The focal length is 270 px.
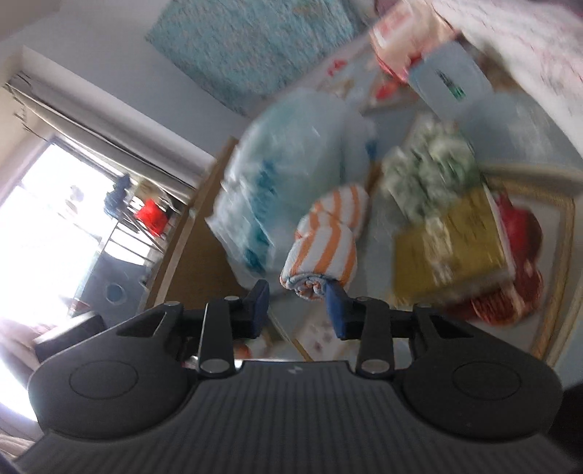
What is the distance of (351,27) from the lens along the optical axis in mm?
1435

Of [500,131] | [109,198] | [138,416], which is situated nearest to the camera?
[138,416]

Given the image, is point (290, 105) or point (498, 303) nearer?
point (498, 303)

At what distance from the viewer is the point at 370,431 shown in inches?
1.52

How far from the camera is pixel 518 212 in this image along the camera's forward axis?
0.386 feet

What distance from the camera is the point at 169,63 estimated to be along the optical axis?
1.692m

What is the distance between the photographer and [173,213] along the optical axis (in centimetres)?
213.6

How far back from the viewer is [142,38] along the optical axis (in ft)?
5.124

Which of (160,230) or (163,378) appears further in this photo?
(160,230)

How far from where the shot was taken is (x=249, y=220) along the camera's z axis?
27.9 cm

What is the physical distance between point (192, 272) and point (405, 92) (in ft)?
1.174

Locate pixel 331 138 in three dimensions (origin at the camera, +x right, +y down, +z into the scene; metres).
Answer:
(0.037, -0.089, 0.269)

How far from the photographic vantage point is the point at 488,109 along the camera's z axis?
170mm

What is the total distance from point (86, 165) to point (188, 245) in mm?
3097

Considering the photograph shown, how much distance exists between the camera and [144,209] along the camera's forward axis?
2.179 m

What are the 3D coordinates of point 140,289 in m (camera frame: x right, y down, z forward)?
(-1.505, 0.627, 2.320)

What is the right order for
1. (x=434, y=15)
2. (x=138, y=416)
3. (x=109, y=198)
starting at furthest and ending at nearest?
(x=109, y=198) → (x=434, y=15) → (x=138, y=416)

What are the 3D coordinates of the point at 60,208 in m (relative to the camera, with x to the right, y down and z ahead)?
(-2.469, -0.179, 2.093)

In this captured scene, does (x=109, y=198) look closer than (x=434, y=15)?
No

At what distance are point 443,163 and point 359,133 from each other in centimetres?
14.5

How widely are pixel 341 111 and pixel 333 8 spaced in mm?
1664

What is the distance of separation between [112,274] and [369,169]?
272.4cm
